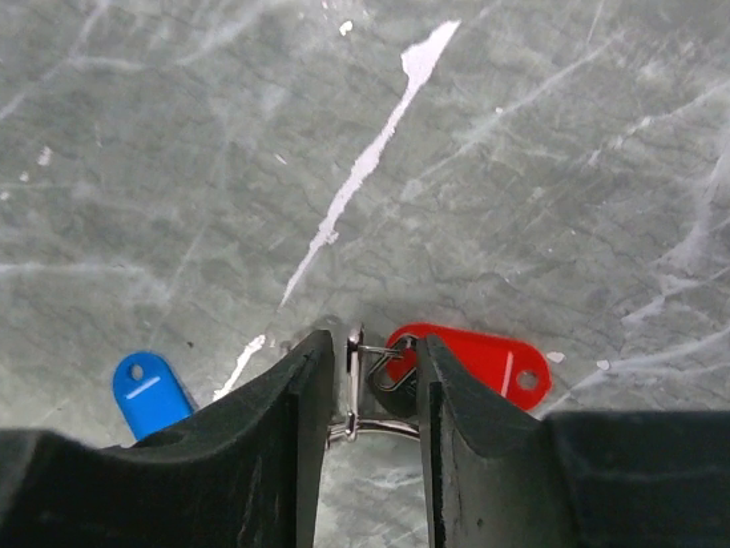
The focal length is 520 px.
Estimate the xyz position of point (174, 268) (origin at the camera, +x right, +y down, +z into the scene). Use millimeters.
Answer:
(-63, -2, 178)

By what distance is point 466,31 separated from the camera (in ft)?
0.50

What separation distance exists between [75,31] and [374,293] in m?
0.14

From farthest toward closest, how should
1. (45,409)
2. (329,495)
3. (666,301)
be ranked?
(45,409) → (329,495) → (666,301)

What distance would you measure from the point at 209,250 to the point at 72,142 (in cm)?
6.4

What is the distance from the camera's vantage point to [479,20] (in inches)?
5.98

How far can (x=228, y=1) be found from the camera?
0.560 ft

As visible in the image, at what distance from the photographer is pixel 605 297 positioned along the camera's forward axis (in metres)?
0.15

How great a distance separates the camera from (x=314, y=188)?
0.17 m

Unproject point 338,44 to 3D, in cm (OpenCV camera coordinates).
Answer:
(-0.8, -7.1, 16.2)

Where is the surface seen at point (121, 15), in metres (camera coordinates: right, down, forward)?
(-0.082, -0.087, 0.180)

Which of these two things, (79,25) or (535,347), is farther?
(79,25)

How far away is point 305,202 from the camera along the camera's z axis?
0.17 meters

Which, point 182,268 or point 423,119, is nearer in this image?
point 423,119

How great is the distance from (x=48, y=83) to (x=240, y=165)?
7.9 centimetres

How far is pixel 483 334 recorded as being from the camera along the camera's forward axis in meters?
0.15

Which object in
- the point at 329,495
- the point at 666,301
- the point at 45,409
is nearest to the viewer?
the point at 666,301

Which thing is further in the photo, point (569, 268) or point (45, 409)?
point (45, 409)

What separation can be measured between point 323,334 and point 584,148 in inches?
3.57

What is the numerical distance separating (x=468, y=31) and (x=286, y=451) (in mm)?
128

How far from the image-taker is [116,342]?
0.604 feet

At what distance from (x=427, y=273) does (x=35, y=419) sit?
0.15 meters

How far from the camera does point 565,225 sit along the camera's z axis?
14.8cm
